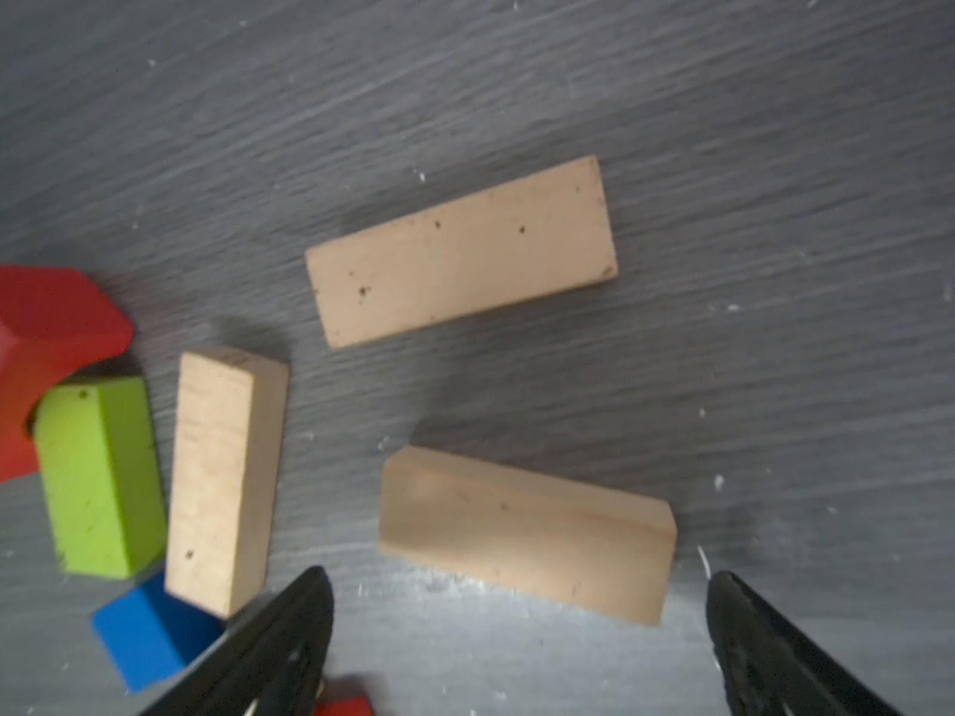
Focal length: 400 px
Tool frame: the lime green block located at (92, 431)'s up/down offset from the tool axis, in mm?
Answer:
Up 14 millimeters.
What forward advance puts the fingertips level with the slanted tan plank located at (231, 383), in mm?
Answer:
35 millimeters.
Determine if the end effector, advanced 100 millimeters along its pointing direction, would still be short of the red block located at (49, 324). Reply YES or NO.
Answer:
NO.
I need to line up with the red block located at (49, 324). How far sideways, in mm?
Answer:
Left 135 millimeters.
wrist camera vertical offset from the gripper's centerline to the red block located at (49, 324)
I need it in mm.
Answer:
Up 44 millimeters.
Tell me which way, left or right, the TCP should go for the slanted tan plank located at (231, 383).
Answer:
Left.
lateral offset of the lime green block located at (92, 431) from the gripper fingers, in mm?
Answer:
Left 131 millimeters.
